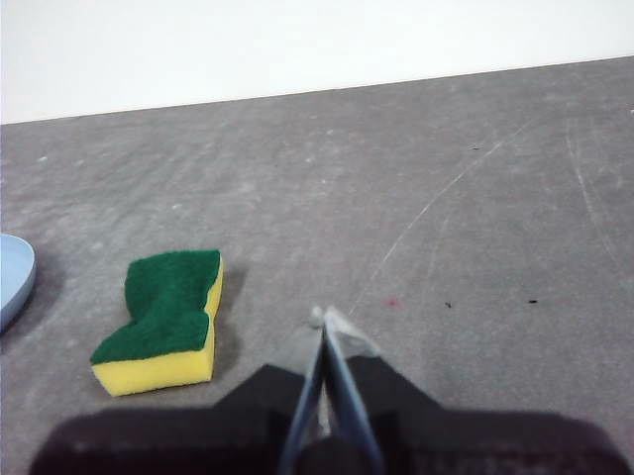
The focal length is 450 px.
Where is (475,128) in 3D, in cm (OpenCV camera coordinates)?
(18.1, -13.0, 53.8)

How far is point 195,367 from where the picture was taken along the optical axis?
260 mm

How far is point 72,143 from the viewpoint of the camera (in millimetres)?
694

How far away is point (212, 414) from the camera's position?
0.187 feet

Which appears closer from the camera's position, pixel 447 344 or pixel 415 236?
pixel 447 344

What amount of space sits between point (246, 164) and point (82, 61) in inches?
17.63

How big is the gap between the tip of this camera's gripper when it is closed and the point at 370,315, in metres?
0.174

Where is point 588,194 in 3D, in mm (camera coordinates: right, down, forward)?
(228, -36, 387)

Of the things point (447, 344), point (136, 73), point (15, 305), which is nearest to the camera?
point (447, 344)

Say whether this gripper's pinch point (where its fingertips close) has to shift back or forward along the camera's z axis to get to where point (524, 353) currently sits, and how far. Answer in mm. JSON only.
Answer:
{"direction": "forward", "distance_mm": 127}

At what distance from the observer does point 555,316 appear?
0.281 m

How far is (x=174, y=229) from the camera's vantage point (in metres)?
0.435

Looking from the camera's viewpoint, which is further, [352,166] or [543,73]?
[543,73]

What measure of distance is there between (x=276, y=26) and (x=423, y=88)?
25.2 centimetres

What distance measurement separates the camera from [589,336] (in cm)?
26.4

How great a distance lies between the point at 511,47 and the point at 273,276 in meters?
0.577

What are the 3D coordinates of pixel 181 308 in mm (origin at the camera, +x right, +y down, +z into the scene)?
(-91, 46, 283)

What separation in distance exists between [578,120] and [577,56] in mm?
247

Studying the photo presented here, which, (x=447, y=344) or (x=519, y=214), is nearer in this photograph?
(x=447, y=344)

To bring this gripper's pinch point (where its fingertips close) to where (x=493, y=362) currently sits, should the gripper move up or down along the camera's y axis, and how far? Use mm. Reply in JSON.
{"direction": "down", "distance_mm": 47}

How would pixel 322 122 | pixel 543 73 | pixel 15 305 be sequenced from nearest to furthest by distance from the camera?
pixel 15 305 < pixel 322 122 < pixel 543 73

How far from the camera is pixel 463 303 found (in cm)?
30.0

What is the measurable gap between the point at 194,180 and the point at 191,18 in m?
0.346

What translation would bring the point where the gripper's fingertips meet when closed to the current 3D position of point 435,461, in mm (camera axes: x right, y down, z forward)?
(13, 1, -80)

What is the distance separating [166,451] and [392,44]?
745 millimetres

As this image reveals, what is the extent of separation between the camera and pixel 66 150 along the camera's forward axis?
26.40 inches

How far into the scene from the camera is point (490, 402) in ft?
0.780
